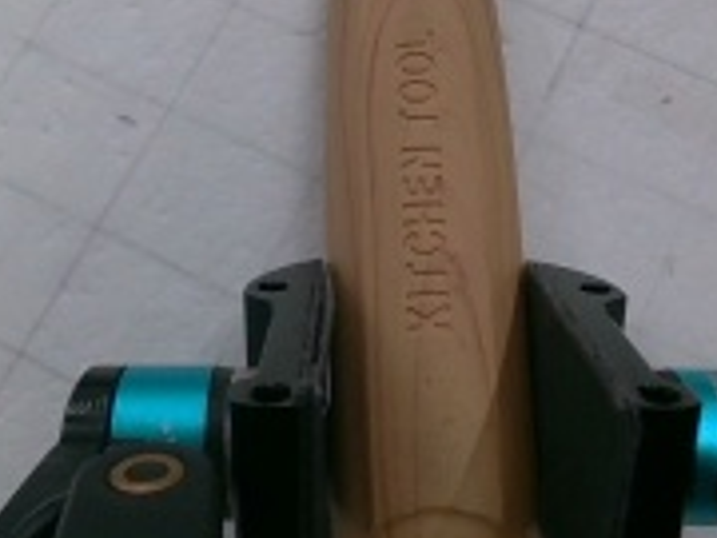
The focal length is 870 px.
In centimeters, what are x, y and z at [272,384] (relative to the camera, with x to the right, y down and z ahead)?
(-0.7, 1.0, 7.1)

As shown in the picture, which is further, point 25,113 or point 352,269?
point 25,113

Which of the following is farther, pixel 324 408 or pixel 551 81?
pixel 551 81

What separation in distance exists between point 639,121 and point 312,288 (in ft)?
0.201

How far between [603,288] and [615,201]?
3.2cm

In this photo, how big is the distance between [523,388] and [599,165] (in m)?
0.046

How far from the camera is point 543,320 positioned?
0.087 meters

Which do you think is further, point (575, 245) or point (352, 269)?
point (575, 245)

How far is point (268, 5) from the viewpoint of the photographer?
12.9cm

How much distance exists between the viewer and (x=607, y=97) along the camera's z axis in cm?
12.5

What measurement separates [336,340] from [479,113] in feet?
0.097

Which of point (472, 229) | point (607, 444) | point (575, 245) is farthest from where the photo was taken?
point (575, 245)

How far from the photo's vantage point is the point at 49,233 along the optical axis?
118 millimetres

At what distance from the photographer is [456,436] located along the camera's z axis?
8.3cm

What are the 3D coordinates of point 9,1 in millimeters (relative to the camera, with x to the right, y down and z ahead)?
(-52, -40, 129)

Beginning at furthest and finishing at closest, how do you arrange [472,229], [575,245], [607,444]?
1. [575,245]
2. [472,229]
3. [607,444]

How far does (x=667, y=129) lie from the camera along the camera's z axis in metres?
0.124

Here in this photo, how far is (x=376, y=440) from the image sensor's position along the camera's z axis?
0.275 ft

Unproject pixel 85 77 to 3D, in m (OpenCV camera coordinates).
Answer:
(-0.039, -0.028, 0.125)

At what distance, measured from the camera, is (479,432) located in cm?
8.4

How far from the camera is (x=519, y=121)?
12.4cm

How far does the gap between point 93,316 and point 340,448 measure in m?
0.045
